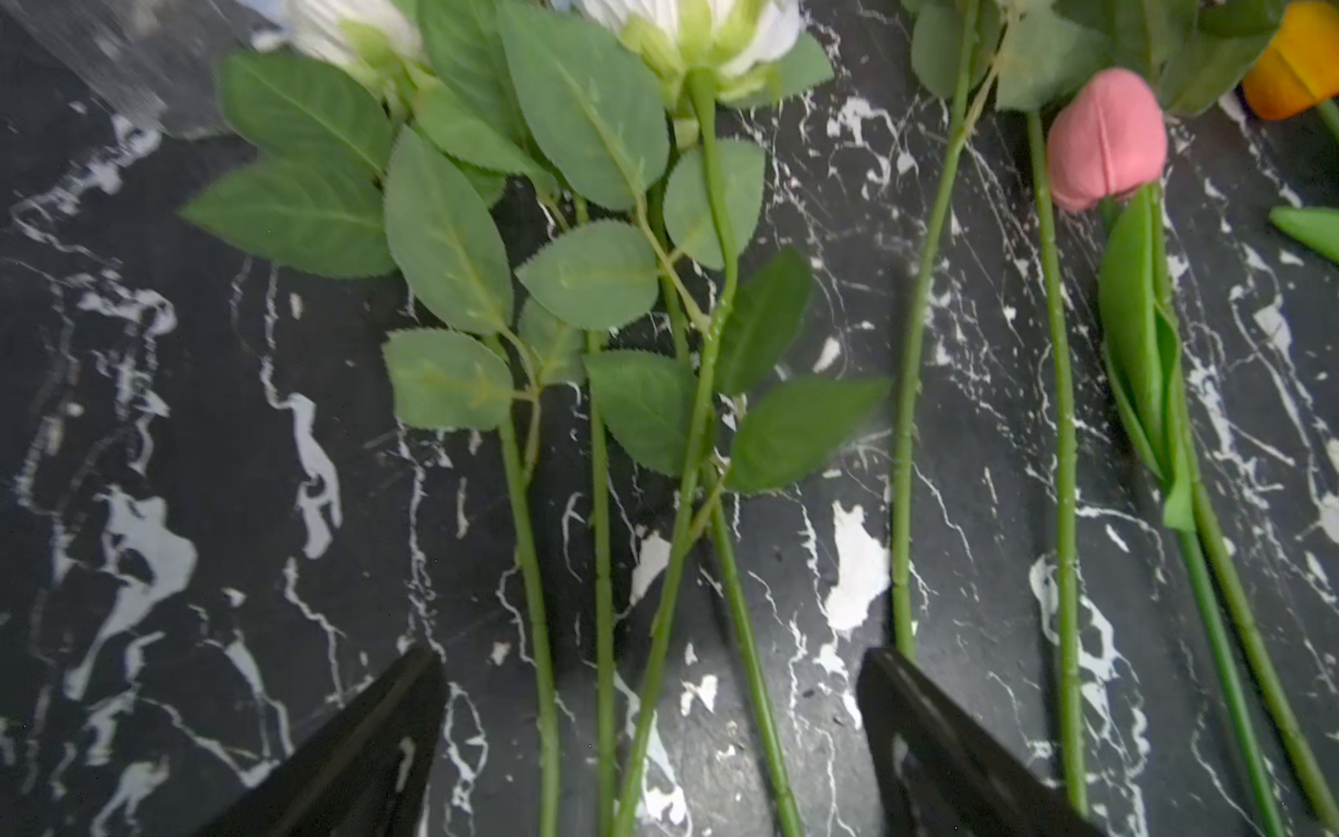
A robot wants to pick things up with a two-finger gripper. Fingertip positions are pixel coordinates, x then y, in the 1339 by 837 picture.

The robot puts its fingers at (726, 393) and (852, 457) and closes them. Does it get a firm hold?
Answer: Yes

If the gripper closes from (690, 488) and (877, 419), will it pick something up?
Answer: Yes

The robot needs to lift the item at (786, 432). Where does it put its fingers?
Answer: [[723, 387], [825, 488]]

